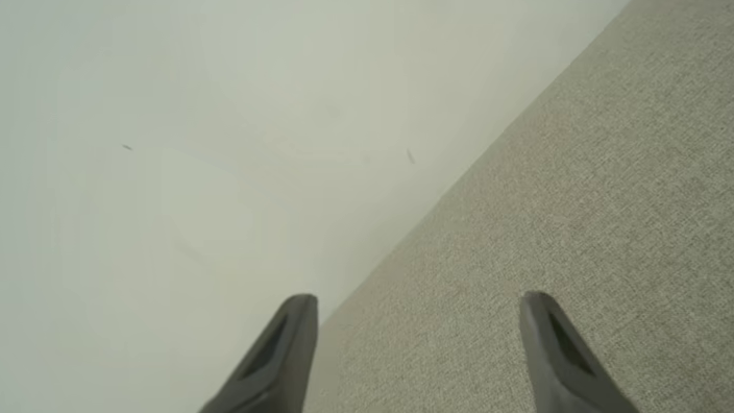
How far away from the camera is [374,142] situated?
1.816 feet

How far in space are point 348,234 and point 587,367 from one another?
20.80 inches

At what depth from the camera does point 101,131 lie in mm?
568

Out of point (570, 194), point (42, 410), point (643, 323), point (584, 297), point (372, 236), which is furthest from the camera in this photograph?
point (42, 410)

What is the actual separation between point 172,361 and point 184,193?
0.847 feet

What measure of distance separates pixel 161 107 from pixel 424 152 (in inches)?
10.56

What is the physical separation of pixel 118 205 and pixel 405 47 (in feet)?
1.176

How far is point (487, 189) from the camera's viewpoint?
0.338 metres

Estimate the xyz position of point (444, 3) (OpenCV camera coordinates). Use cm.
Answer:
(7.3, -18.7, 48.7)

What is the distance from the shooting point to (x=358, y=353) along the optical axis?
1.153 feet

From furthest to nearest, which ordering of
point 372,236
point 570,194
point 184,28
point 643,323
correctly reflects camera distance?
point 372,236 → point 184,28 → point 570,194 → point 643,323

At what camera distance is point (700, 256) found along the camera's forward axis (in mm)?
168

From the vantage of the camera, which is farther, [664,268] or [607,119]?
[607,119]

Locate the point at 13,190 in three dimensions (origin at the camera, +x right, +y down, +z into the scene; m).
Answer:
(-0.380, -0.016, 0.605)

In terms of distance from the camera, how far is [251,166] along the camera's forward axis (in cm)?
57.4

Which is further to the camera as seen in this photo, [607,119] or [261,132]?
[261,132]

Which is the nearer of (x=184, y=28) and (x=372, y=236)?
(x=184, y=28)

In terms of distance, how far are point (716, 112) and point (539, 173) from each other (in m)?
0.103

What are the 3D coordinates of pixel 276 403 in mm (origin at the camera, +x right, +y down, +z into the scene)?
(-14, 32, 83)

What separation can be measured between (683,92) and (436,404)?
18.9 cm

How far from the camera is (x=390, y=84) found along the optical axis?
0.526 meters

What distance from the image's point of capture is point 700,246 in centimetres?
17.0

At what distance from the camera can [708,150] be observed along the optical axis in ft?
0.634
